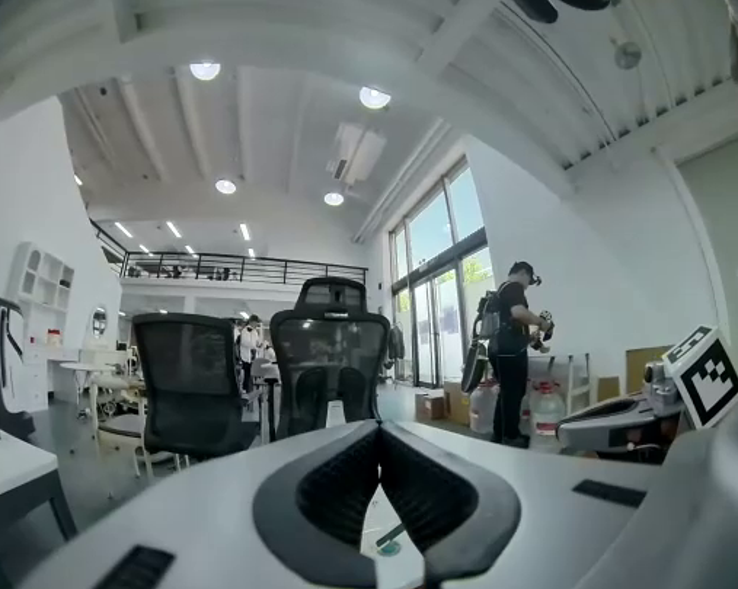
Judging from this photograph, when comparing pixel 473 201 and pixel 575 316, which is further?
pixel 473 201

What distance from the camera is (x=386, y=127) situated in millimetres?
4122

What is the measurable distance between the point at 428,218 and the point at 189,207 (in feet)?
20.32

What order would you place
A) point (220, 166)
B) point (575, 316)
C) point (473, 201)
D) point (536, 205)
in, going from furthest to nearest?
point (220, 166)
point (473, 201)
point (536, 205)
point (575, 316)

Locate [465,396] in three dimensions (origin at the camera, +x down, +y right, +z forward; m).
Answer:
(1.101, 1.049, 2.120)

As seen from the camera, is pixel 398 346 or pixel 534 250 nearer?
pixel 534 250

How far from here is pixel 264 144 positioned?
453.0 centimetres

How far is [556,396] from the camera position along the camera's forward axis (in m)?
1.23

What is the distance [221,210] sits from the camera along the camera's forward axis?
5272mm

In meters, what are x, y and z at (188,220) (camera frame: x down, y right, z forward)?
(-2.077, -4.817, 4.886)

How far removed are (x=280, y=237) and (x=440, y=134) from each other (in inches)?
185.53

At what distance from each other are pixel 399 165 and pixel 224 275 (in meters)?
5.29

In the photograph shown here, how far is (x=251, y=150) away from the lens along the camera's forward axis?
4.62m

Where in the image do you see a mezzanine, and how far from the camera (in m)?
(226, 266), 5.432 m

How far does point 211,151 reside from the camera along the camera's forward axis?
4.36 m

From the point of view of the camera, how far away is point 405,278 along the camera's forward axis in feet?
17.95

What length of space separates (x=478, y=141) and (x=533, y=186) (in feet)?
4.90

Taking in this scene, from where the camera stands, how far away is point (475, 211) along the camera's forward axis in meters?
3.53
